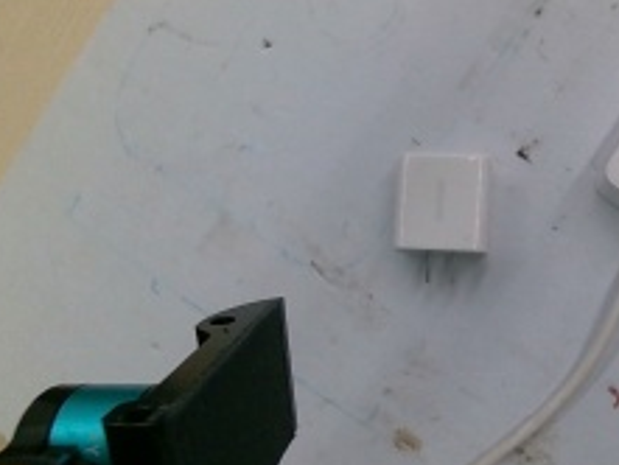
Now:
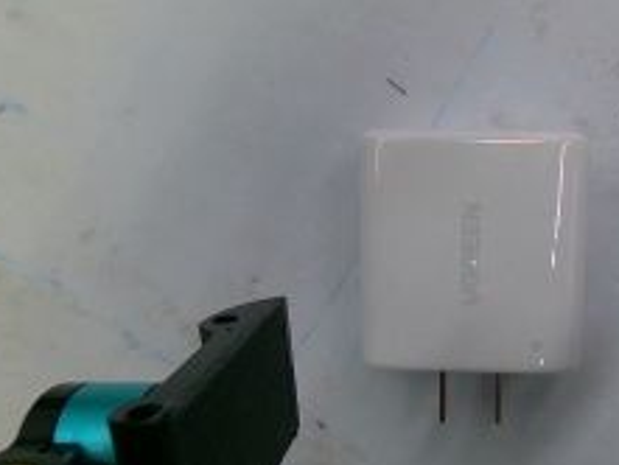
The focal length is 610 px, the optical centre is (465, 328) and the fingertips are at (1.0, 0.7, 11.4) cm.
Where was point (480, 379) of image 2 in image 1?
[444, 264]
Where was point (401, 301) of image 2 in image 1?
[411, 218]
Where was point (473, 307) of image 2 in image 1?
[441, 221]
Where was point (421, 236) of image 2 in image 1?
[421, 193]
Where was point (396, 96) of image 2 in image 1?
[416, 145]
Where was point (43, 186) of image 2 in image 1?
[254, 181]
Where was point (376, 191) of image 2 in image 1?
[404, 175]
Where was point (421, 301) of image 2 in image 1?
[419, 218]
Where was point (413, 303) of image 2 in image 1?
[416, 219]
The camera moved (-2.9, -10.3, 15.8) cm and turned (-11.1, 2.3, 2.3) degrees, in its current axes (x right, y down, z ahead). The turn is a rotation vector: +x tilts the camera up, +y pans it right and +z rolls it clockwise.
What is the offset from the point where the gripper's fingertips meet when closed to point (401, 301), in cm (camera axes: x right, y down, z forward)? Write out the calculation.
In image 1: (411, 218)
Lens distortion: small
Without the rotation = (411, 218) rotated by (11.1, -2.3, -2.3) degrees = (375, 92)
Parallax in y = 92 - 301 = -209 px
Pixels from centre = 92 - 328 = -236 px
Depth = (focal length * move down - pixels from centre * move ahead) / parallax = (610 * (-10.3) - (-236) * 15.8) / (-209) = (-6283 - (-3728.8)) / (-209) = -2554.2 / (-209) = 12.2 cm
Right of the camera = (x - centre x) * depth / focal length = (401 - 465) * 12.2 / 610 = -1.3 cm
Down from the camera = (y - centre y) * depth / focal length = (301 - 328) * 12.2 / 610 = -0.5 cm
Offset = (right, down, depth) - fingertips = (-1.3, -0.5, 12.2) - (1.0, 0.7, 11.4) = (-2.3, -1.2, 0.8) cm
Between the fingers? maybe
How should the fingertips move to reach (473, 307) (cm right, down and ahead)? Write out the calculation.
In image 1: (441, 221)
Lens distortion: small
Without the rotation = (441, 221) rotated by (11.1, -2.3, -2.3) degrees = (407, 94)
Parallax in y = 94 - 307 = -213 px
Pixels from centre = 94 - 328 = -234 px
Depth = (focal length * move down - pixels from centre * move ahead) / parallax = (610 * (-10.3) - (-234) * 15.8) / (-213) = (-6283 - (-3697.2)) / (-213) = -2585.8 / (-213) = 12.1 cm
Right of the camera = (x - centre x) * depth / focal length = (473 - 465) * 12.1 / 610 = 0.2 cm
Down from the camera = (y - centre y) * depth / focal length = (307 - 328) * 12.1 / 610 = -0.4 cm
Offset = (right, down, depth) - fingertips = (0.2, -0.4, 12.1) - (1.0, 0.7, 11.4) = (-0.8, -1.1, 0.7) cm
Between the fingers? maybe
